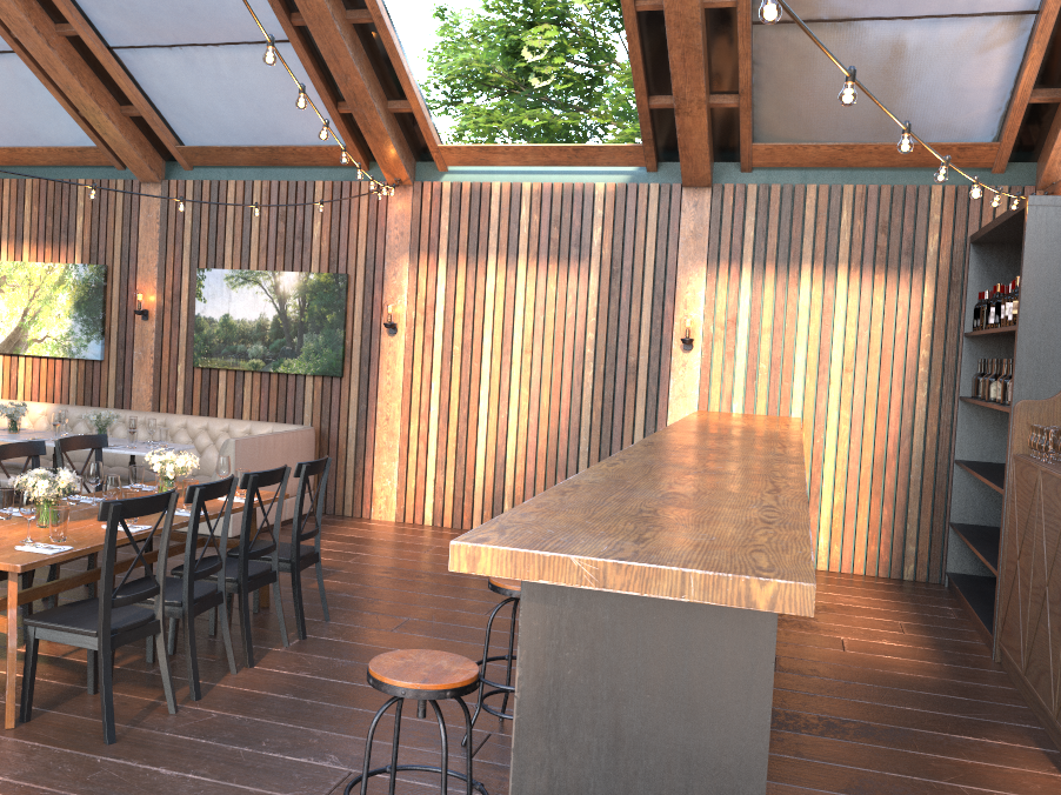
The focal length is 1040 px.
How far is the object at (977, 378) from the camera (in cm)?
815.5
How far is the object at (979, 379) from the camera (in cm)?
806.6
